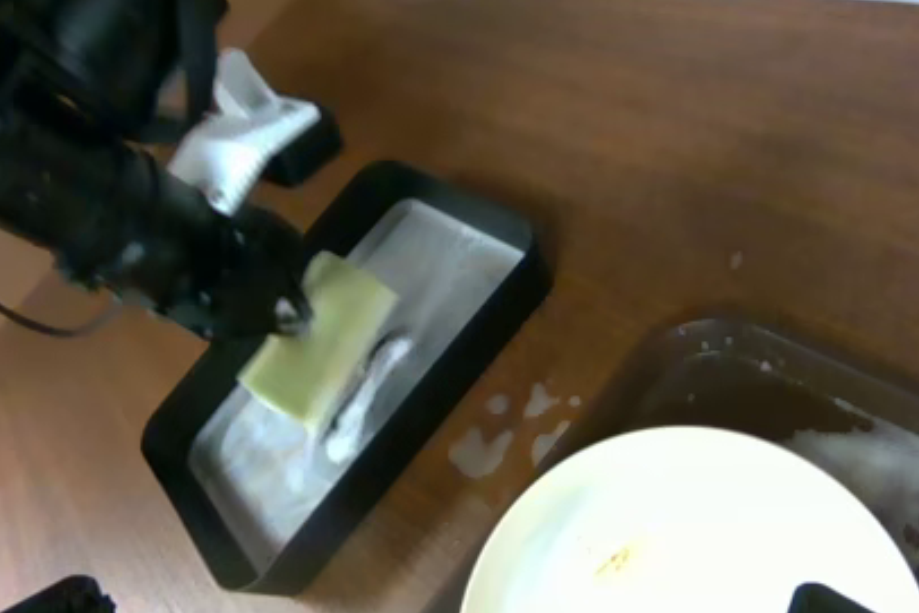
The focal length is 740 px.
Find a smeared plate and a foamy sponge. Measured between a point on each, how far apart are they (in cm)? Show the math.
Smeared plate: pixel (653, 553), depth ≈ 32.8 cm
Foamy sponge: pixel (299, 372), depth ≈ 43.5 cm
Difference across the image ≈ 19.4 cm
Depth difference = 43.5 − 32.8 = 10.7 cm
Total distance = √(difference across the image² + depth difference²) = √(19.4² + 10.7²) = 22.2 cm
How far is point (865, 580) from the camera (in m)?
0.27
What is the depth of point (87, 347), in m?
0.71
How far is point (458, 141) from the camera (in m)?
0.57
